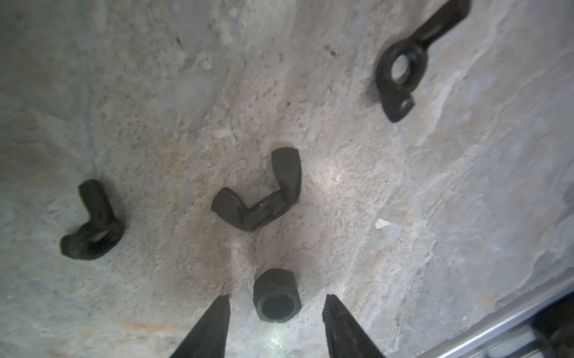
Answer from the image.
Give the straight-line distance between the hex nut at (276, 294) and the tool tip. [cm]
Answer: about 0.8 cm
